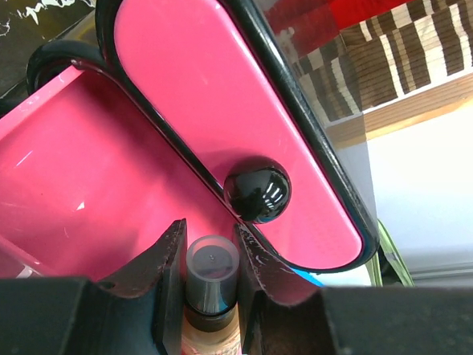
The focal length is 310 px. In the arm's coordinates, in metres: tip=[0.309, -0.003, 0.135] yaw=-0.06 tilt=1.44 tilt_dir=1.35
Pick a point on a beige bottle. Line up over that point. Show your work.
Beige bottle: at (211, 337)
Spot straight below the gripper: (213, 232)
Gap right in the image ≈ 0.001 m
Gap up in the image ≈ -0.046 m
Image right, in the arm's axes = (cos(yaw), sin(yaw)) = (cos(-0.06), sin(-0.06)) = (0.998, -0.060)
Image up, in the arm's axes = (-sin(yaw), cos(yaw)) = (0.060, 0.998)
Move = gap right × image right + gap up × image up = 0.001 × (0.998, -0.060) + (-0.046) × (0.060, 0.998) = (-0.002, -0.046) m
Goal = tip + move = (0.309, -0.003) + (-0.002, -0.046) = (0.307, -0.049) m
Distance to move = √((-0.002)² + (-0.046)²) = 0.046 m
Lined up to begin with (within 0.02 m)? 0.046 ≥ 0.02, so no
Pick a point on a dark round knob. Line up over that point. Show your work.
Dark round knob: at (258, 185)
Spot straight below the gripper: (213, 232)
Gap right in the image ≈ -0.007 m (measured parallel to the ground, though from here the point appears right of the landing spot)
Gap up in the image ≈ 0.013 m
Image right, in the arm's axes = (cos(yaw), sin(yaw)) = (cos(-0.06), sin(-0.06)) = (0.998, -0.060)
Image up, in the arm's axes = (-sin(yaw), cos(yaw)) = (0.060, 0.998)
Move = gap right × image right + gap up × image up = -0.007 × (0.998, -0.060) + 0.013 × (0.060, 0.998) = (-0.006, 0.013) m
Goal = tip + move = (0.309, -0.003) + (-0.006, 0.013) = (0.303, 0.010) m
Distance to move = √((-0.006)² + 0.013²) = 0.014 m
Lined up to begin with (within 0.02 m)? 0.014 < 0.02, so yes
